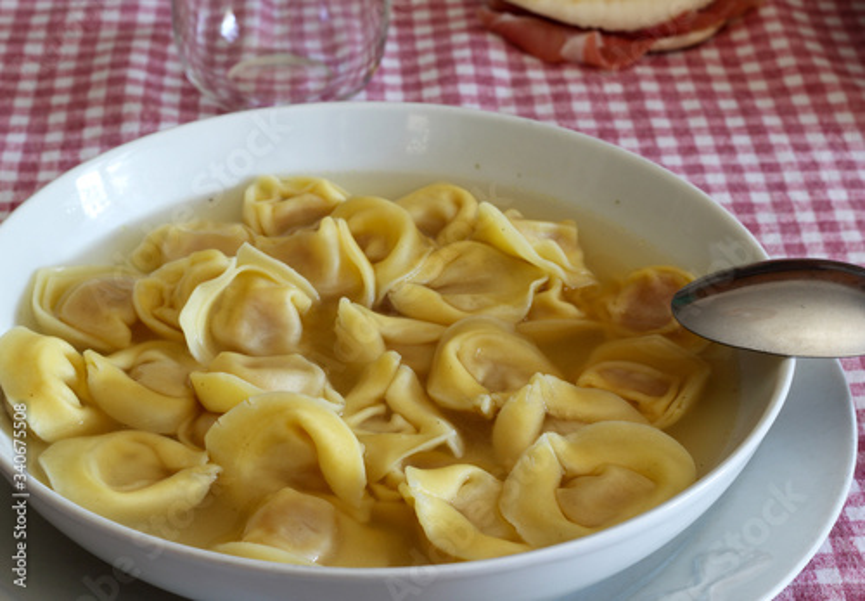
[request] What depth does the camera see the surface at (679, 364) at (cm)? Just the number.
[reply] 48.1
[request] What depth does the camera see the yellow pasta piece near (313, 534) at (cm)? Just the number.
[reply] 41.6
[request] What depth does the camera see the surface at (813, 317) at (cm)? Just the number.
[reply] 45.6
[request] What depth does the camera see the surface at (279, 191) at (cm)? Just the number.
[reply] 54.6
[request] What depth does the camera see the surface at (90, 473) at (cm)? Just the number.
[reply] 42.6
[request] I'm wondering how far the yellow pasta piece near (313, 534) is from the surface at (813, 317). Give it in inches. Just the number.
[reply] 5.9
